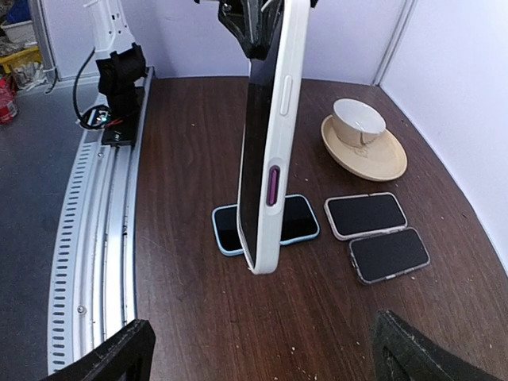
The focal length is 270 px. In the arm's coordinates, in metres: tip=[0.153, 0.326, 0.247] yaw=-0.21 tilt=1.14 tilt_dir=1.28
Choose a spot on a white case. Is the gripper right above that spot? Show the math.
White case: pixel (268, 252)
Going straight down, the gripper lands at: (230, 366)
Offset right in the image ~ 0.006 m
Offset up in the image ~ 0.042 m
Image right, in the arm's axes = (cos(yaw), sin(yaw)) = (cos(-0.21), sin(-0.21)) = (0.978, -0.208)
Image up, in the arm's axes = (-sin(yaw), cos(yaw)) = (0.208, 0.978)
Move = offset right * image right + offset up * image up = 0.006 * (0.978, -0.208) + 0.042 * (0.208, 0.978) = (0.015, 0.040) m
Goal = tip + move = (0.153, 0.326) + (0.015, 0.040) = (0.168, 0.366) m
Length of the move = sqrt(0.015**2 + 0.040**2) = 0.043 m
Lined up (within 0.02 m)? 0.043 >= 0.02, so no
